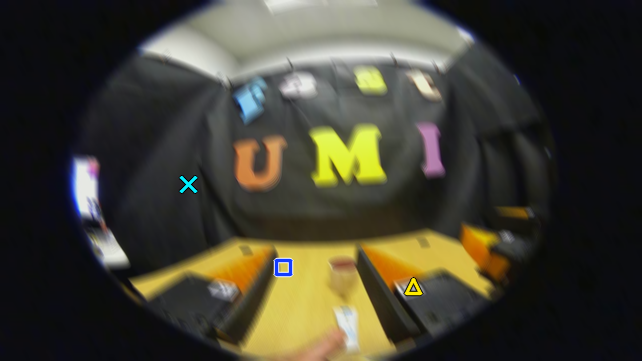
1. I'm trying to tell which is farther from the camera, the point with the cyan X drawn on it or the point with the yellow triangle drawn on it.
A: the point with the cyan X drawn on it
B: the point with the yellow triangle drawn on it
A
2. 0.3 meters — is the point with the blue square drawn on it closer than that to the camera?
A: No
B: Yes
A
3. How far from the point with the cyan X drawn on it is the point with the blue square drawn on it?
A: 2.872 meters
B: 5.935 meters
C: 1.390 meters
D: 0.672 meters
D
